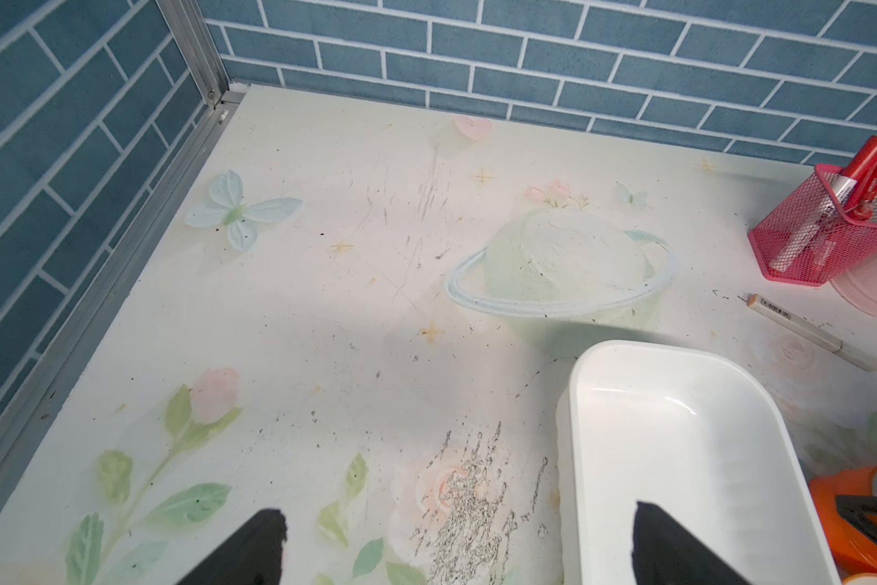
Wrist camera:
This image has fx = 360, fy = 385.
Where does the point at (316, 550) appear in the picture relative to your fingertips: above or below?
In the picture, the point at (316, 550) is below the fingertips.
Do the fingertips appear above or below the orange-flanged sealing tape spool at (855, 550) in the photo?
In the photo, the fingertips are above the orange-flanged sealing tape spool at (855, 550).
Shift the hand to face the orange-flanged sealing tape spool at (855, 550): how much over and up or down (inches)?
Translate 11.4 inches right and 7.0 inches down.
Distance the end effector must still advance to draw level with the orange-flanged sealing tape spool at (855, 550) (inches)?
Around 3.7 inches to go.
